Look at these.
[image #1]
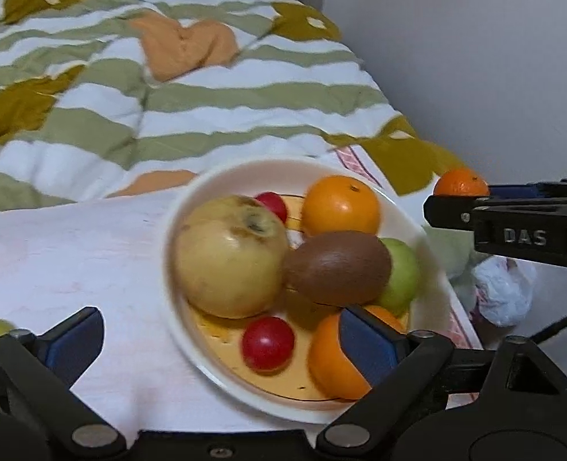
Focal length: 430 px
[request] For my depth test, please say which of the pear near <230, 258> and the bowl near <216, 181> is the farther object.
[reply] I'd go with the bowl.
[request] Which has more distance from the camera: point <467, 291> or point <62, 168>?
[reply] point <467, 291>
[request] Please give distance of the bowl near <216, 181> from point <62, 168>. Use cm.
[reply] They're about 30.5 cm apart.
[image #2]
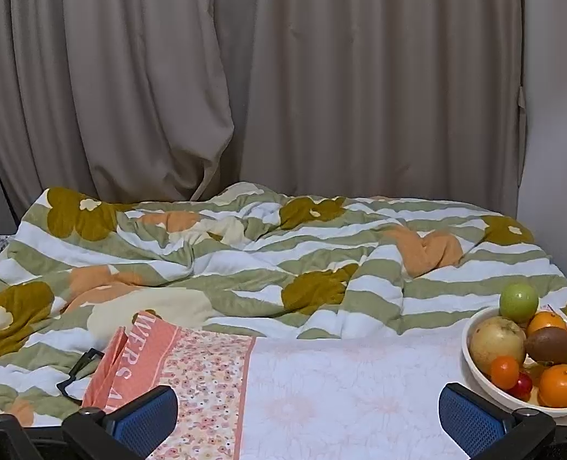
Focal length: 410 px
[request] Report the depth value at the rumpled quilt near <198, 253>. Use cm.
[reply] The depth is 107.9 cm.
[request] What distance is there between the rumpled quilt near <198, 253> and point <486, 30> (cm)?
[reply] Around 130.6 cm, point to point.
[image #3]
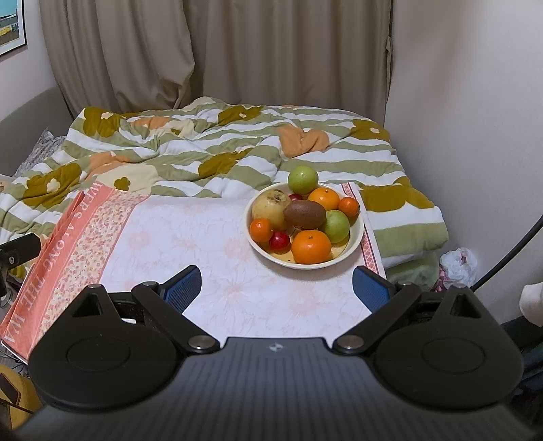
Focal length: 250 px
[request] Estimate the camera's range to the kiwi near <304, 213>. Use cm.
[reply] Approximately 37.2 cm.
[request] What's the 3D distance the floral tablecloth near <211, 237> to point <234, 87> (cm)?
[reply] Around 126.8 cm.
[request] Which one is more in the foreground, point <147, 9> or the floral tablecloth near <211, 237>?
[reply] That's the floral tablecloth near <211, 237>.
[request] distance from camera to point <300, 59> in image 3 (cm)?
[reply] Its depth is about 125.6 cm.
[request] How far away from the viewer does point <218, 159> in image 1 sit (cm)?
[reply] Looks like 58.7 cm.
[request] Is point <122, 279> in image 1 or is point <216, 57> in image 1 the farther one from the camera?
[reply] Point <216, 57> in image 1 is the more distant one.
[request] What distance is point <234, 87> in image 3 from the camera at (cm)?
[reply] That's 141.2 cm.
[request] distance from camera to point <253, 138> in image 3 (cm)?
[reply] It's 104.1 cm away.
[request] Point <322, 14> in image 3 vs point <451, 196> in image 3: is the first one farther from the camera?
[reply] yes
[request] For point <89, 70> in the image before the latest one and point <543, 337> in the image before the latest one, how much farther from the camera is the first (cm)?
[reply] Roughly 91.3 cm.
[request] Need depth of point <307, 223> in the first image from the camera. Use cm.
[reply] Point <307, 223> in the first image sits about 30.0 cm away.
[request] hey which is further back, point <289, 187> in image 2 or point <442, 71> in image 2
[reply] The farther one is point <289, 187> in image 2.
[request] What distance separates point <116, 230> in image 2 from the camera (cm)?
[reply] Estimated at 109.5 cm.
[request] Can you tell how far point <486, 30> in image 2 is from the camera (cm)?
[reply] Close to 127.8 cm.
